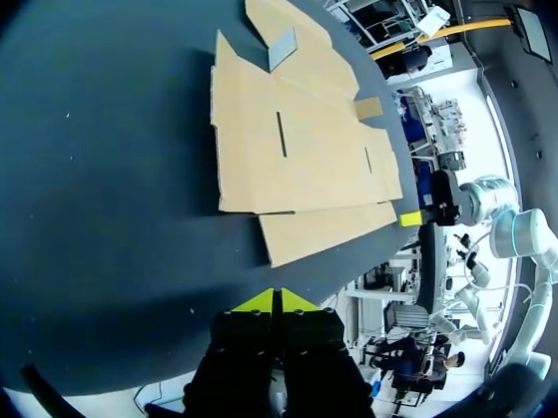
Tell me by how much pixel <318, 229> is farther from the camera than pixel <133, 343>. 4.3 inches
Compared with pixel <149, 116>, is pixel <392, 220> farther from the camera? Write 1 for yes and 0 for no. 1
How far is pixel <185, 172> from where the picture was taken? 4.5 inches
Is pixel <366, 356> further back in the scene than pixel <185, 283>? Write 1 for yes and 0 for no. 1
What distance is there between pixel <185, 283> and pixel <366, 356>? 98.1 inches
